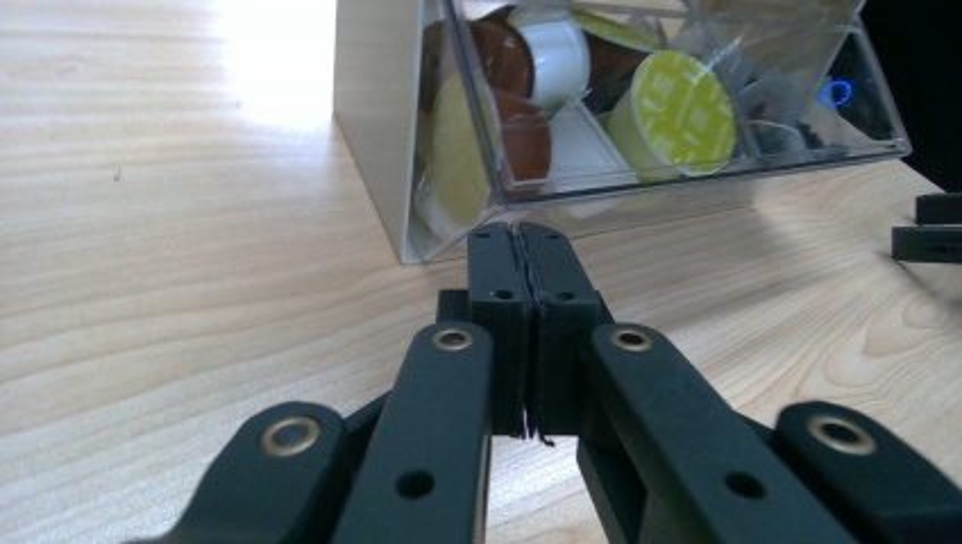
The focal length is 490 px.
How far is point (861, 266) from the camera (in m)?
0.33
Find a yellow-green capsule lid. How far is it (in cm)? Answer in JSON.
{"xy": [681, 112], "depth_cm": 19.7}
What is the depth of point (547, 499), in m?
0.17
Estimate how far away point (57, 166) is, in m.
0.21
